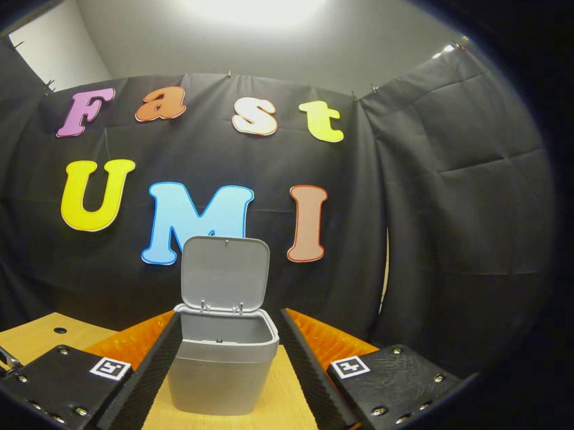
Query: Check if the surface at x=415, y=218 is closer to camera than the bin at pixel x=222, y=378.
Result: No.
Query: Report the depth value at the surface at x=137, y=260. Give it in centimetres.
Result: 53.5 cm.
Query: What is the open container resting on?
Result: A light wooden surface
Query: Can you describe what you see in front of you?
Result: A grey bin with its lid open stands on a light wooden surface between my two gripper fingers. Behind it hangs a black cloth backdrop decorated with large colourful letters that spell "Fast UMI".
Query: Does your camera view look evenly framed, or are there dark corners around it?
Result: Dark, curved corners
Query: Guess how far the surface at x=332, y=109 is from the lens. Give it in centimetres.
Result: 91.3 cm.
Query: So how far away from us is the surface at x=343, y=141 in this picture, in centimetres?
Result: 87.9 cm.
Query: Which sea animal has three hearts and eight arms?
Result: An octopus has three hearts and eight arms.
